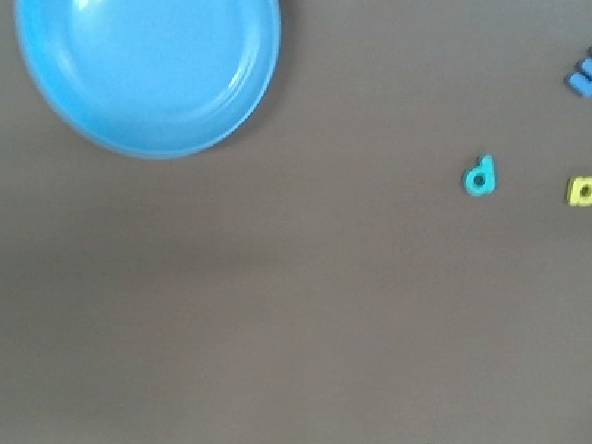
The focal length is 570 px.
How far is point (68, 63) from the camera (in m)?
0.45
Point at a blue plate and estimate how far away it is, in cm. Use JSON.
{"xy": [149, 18], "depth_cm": 44.2}
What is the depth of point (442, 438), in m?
0.61
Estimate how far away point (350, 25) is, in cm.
44.9
